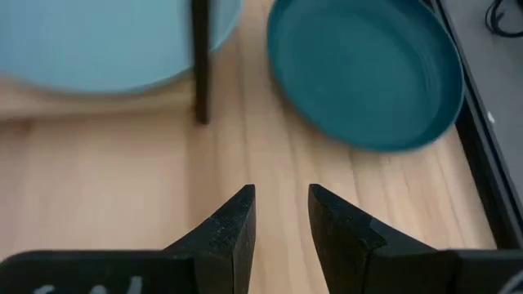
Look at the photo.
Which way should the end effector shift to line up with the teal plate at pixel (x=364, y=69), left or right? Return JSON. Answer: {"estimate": "right"}
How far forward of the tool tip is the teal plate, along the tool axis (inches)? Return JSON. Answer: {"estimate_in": 7.6}
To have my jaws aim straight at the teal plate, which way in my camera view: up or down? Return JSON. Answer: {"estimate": "up"}
